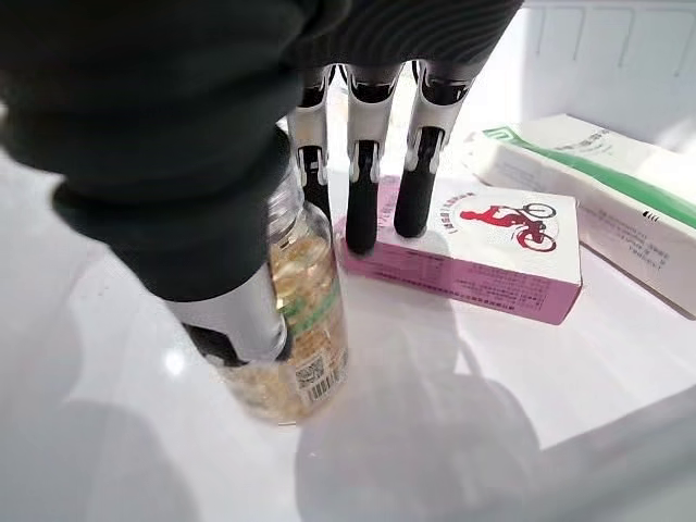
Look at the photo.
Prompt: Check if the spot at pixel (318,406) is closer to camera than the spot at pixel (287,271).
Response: no

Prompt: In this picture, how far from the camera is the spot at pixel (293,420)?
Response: 12.3 centimeters

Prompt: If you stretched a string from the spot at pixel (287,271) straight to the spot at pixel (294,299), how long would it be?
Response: 0.9 centimeters

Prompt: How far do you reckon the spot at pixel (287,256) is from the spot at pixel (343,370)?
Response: 5.7 centimeters

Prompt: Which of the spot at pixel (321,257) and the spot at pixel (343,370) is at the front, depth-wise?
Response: the spot at pixel (321,257)

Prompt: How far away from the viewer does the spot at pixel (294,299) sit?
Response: 10.0 centimeters

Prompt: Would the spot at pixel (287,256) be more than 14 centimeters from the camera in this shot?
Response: no

